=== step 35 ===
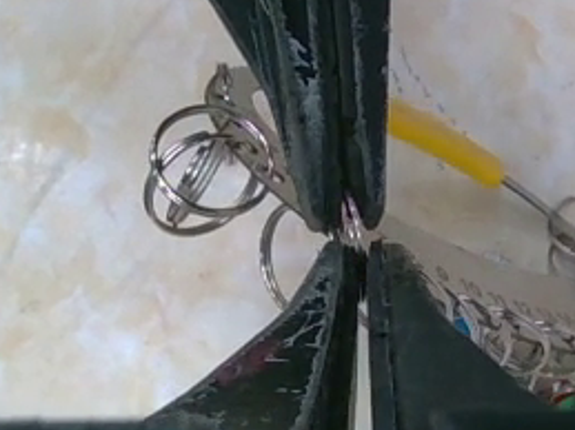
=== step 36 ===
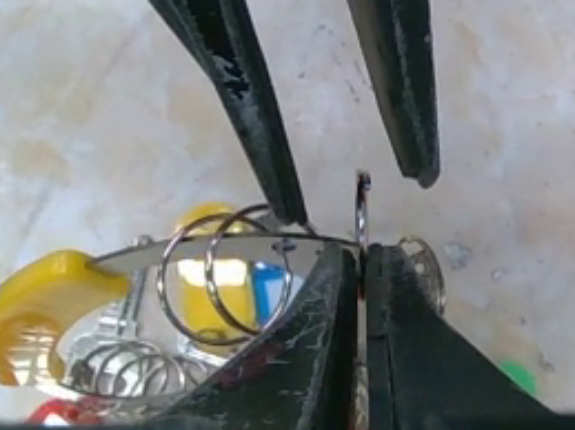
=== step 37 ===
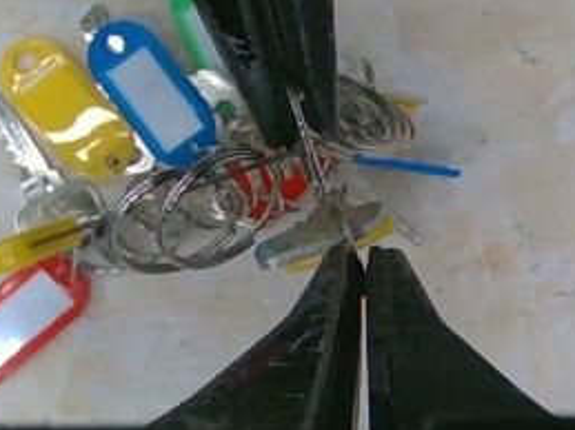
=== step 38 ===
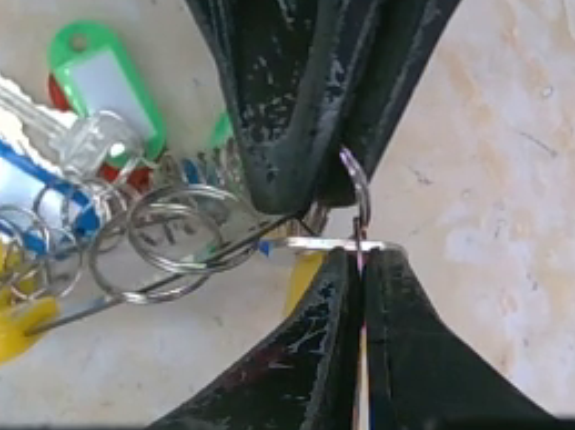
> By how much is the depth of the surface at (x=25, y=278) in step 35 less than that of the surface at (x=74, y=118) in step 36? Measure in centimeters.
4.3 centimeters
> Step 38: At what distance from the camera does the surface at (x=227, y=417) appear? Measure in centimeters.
8.1 centimeters
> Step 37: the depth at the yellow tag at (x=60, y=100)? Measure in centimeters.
26.8 centimeters
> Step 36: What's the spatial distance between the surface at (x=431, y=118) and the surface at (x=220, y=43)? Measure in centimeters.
3.7 centimeters
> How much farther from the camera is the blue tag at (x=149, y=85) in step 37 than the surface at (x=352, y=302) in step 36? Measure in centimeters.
14.8 centimeters
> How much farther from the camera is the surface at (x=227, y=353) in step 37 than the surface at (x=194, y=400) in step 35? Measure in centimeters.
19.8 centimeters
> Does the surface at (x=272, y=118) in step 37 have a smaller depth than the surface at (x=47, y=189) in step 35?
Yes
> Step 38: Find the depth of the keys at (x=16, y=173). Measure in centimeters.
27.0 centimeters
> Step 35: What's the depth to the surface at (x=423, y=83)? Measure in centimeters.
27.5 centimeters
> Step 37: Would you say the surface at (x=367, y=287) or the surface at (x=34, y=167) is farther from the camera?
The surface at (x=34, y=167)
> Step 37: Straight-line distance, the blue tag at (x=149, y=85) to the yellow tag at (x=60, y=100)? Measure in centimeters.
2.6 centimeters
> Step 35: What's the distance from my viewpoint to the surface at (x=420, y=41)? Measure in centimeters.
28.1 centimeters
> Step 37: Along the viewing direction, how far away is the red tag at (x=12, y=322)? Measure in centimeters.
27.2 centimeters
